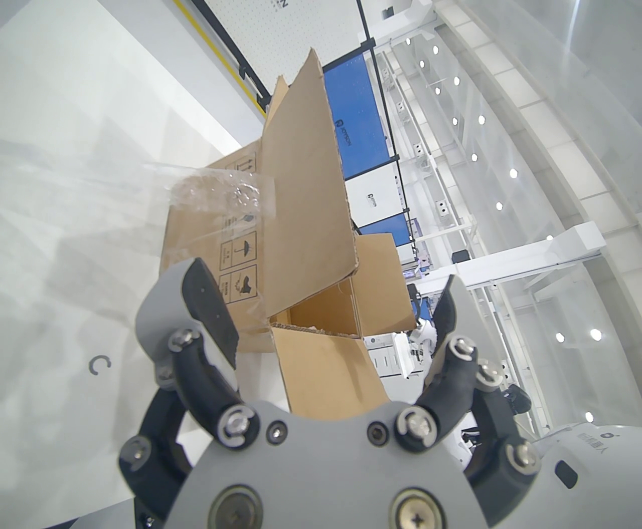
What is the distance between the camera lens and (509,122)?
4875mm

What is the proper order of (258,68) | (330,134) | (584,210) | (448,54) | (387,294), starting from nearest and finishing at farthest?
(330,134)
(387,294)
(258,68)
(584,210)
(448,54)

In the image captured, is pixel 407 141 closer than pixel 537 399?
No

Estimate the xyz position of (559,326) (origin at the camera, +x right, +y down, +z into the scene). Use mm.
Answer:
(4900, 1330, 4776)

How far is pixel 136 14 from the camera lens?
3.660 ft

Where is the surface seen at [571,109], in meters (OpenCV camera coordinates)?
(4.281, -2.726, 3.759)

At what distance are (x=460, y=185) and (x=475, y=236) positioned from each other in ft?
4.830

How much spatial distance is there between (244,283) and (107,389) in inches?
6.44

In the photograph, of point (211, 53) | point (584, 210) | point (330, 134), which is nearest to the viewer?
point (330, 134)

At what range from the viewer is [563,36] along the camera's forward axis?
3.294 meters

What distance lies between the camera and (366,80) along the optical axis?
224.9 cm

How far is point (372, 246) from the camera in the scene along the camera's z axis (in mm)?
563

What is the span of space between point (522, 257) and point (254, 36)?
16.648 ft

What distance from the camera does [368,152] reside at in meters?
3.030

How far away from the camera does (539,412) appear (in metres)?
4.812

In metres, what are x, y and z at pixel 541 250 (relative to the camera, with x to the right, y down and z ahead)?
(3.839, -0.244, 4.139)

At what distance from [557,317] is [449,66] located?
6537 mm

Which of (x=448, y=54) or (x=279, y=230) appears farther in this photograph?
(x=448, y=54)

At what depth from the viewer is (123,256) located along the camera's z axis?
0.866 ft

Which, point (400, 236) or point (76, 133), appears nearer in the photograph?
point (76, 133)

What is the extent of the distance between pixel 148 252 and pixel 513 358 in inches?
277.89

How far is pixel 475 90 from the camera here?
5321 mm

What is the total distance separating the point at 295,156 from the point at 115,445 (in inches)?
12.50
